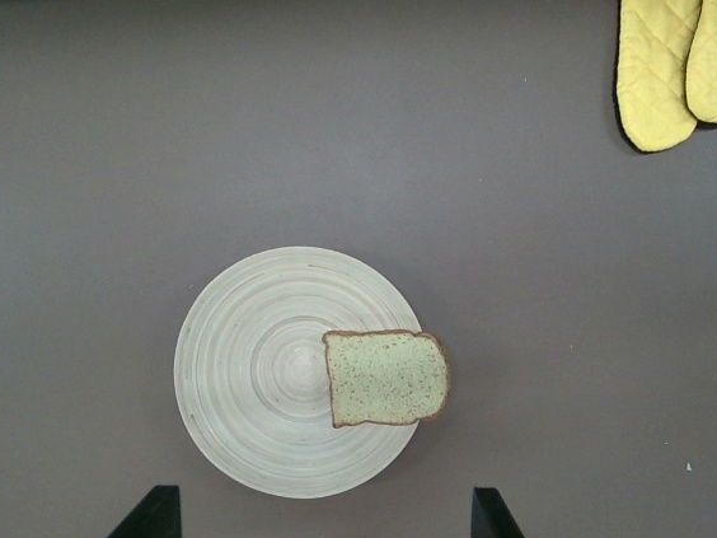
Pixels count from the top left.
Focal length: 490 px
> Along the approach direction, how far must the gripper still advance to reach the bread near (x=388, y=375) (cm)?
40.0 centimeters.
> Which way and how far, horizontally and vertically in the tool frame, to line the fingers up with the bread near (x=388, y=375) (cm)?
4.2 centimeters right, then 4.8 centimeters down.
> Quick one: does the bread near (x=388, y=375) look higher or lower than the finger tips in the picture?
Higher.
